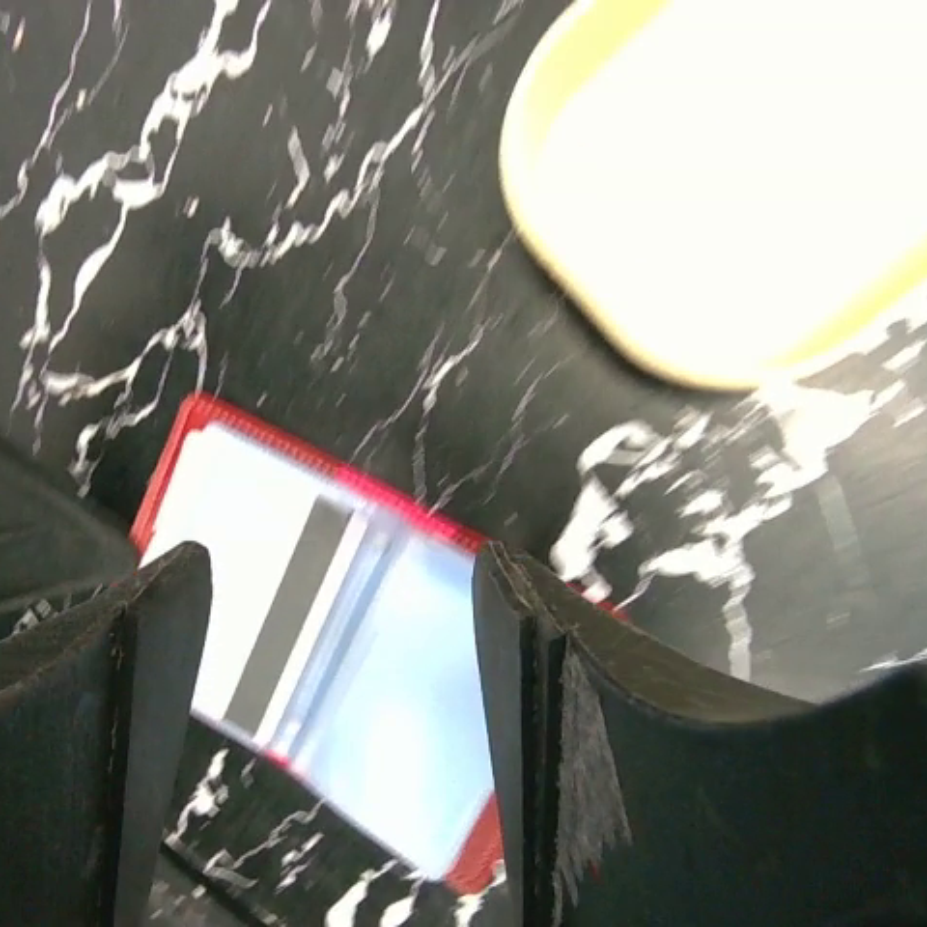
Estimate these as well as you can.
Is the tan oval tray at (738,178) to your left, gripper-wise? True or false? Answer: false
How far does the tan oval tray lie from the point of view of this shot? Answer: Estimated at 20.3 centimeters.
